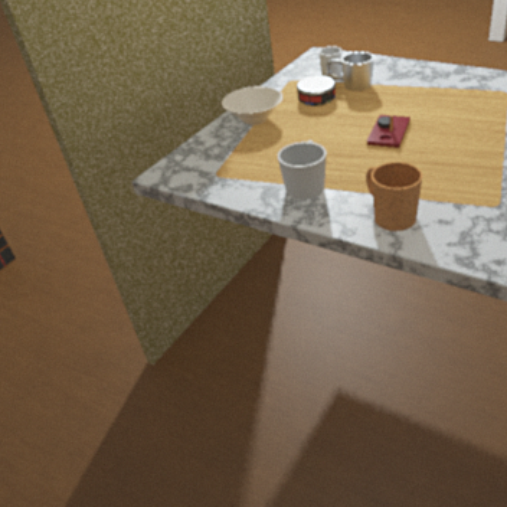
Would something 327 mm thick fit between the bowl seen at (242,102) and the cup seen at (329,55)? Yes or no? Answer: no
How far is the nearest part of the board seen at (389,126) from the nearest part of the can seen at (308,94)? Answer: 130 mm
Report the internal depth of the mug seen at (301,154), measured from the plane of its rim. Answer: 64 mm
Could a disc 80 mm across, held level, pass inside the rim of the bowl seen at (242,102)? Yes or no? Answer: yes
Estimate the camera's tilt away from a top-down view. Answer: 51°
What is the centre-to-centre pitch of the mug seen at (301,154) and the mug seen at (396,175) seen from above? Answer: 177 mm
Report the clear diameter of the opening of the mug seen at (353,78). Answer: 68 mm
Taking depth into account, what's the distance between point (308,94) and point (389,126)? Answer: 210 mm
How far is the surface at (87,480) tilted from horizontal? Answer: 0°
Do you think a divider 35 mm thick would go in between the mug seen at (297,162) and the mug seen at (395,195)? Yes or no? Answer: yes
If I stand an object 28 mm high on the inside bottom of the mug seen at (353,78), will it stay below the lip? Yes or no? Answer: yes
